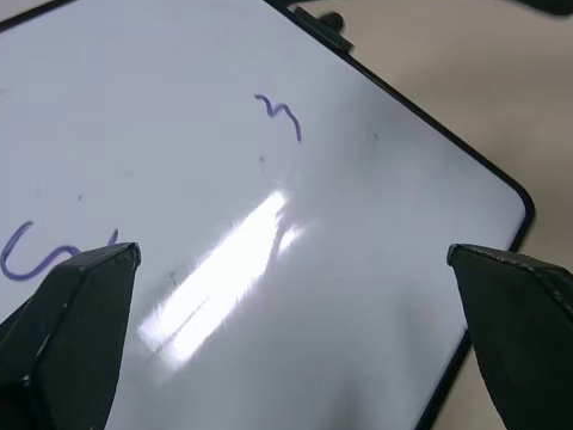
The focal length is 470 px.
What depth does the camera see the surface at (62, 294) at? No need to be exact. Roughly 7 cm
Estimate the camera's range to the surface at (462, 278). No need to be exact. Roughly 10 cm
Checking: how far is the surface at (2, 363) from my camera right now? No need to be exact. Roughly 6 cm
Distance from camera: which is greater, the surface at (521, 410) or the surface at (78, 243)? The surface at (78, 243)
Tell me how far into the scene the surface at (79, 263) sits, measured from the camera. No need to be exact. Roughly 8 cm
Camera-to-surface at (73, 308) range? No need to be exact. Roughly 7 cm
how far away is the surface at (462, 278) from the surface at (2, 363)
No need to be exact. Roughly 9 cm
